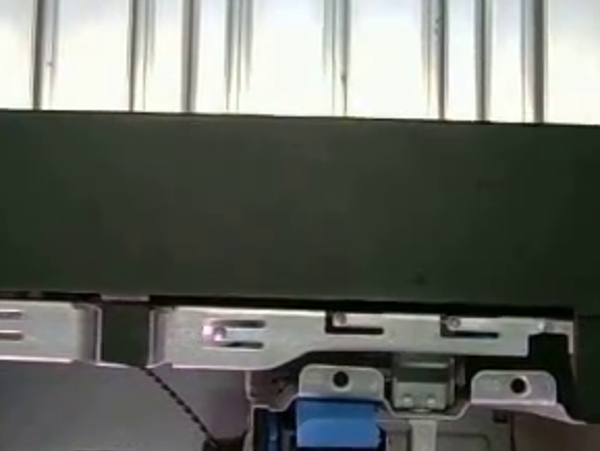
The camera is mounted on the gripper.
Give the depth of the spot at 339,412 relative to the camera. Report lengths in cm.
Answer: 16.4 cm or so.
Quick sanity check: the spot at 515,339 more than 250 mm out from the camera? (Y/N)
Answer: N
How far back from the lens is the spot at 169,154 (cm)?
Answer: Its depth is about 15.6 cm.
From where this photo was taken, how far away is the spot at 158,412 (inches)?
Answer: 12.5 in or so.
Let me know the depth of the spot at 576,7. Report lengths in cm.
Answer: Roughly 35.2 cm from the viewpoint.
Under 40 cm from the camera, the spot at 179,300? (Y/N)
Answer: Y
